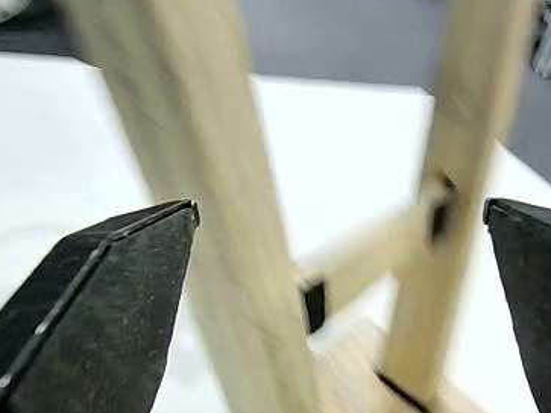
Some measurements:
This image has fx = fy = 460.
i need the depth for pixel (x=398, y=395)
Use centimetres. Pixel (x=398, y=395) sits about 26.0 cm away.
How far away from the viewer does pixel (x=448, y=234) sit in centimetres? It's roughly 19.4 cm from the lens.
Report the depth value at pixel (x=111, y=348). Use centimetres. It's about 7.4 cm away.
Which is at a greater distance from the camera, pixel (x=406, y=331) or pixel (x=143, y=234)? Pixel (x=406, y=331) is the more distant one.
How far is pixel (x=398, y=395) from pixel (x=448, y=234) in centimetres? roughly 11.6 cm
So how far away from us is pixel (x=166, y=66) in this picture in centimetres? Roughly 9.7 cm from the viewpoint.
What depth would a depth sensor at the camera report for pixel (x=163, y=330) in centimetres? It's roughly 9.2 cm from the lens.
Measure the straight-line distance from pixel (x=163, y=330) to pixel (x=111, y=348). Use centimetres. I'd say 1.9 cm.
